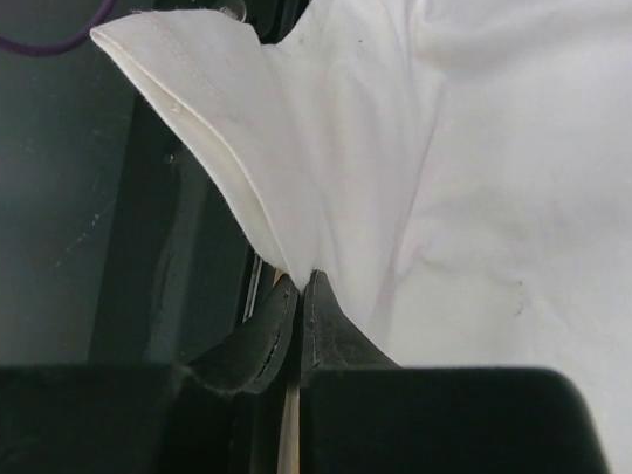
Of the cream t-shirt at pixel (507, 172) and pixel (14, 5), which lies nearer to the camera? cream t-shirt at pixel (507, 172)
